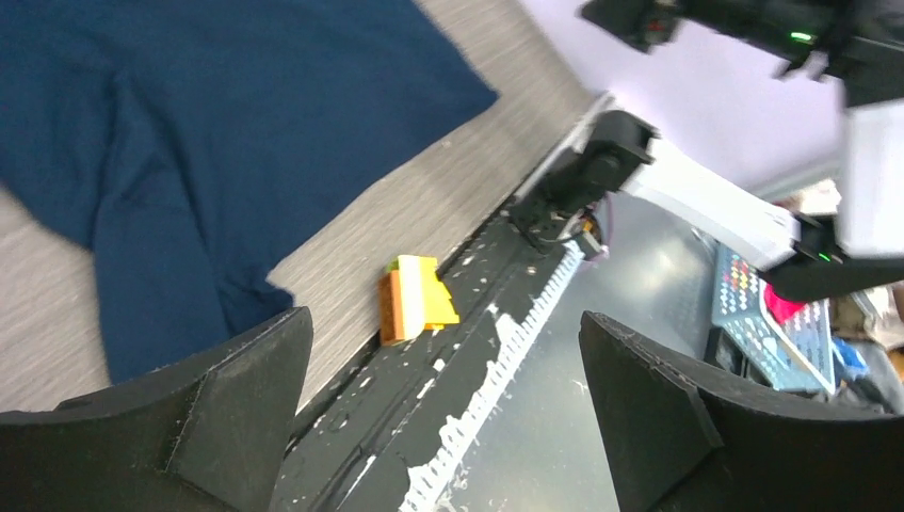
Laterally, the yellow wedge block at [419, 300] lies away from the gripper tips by 2.6 centimeters left.
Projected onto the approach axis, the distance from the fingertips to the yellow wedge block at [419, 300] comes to 16.1 centimeters.
